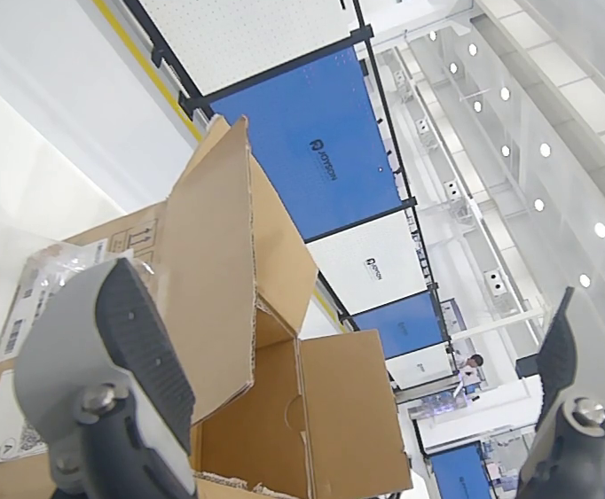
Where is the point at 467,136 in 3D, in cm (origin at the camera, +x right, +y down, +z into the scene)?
(324.6, -224.9, 813.6)

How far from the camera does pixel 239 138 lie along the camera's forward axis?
13.34 inches

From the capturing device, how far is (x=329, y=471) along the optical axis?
503 millimetres

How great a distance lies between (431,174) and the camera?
7.632 meters

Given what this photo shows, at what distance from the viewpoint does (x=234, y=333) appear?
237 mm

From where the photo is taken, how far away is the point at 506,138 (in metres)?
7.788

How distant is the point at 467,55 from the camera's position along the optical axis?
798.4 centimetres

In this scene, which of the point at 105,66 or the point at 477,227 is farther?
the point at 477,227

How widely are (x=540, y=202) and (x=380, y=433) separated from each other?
797.7cm

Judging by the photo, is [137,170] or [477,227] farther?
[477,227]

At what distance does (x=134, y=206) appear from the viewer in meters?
1.839

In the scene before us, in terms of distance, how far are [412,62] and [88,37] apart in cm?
781.5

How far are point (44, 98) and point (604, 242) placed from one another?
6.955m

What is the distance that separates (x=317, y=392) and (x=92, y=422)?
52.8cm

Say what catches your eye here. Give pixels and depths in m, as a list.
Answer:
- box (217, 281): 0.275 m

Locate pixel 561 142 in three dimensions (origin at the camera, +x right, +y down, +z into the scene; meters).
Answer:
(4.039, -1.705, 6.279)

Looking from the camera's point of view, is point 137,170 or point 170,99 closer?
point 137,170

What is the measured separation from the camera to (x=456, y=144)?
8050 mm
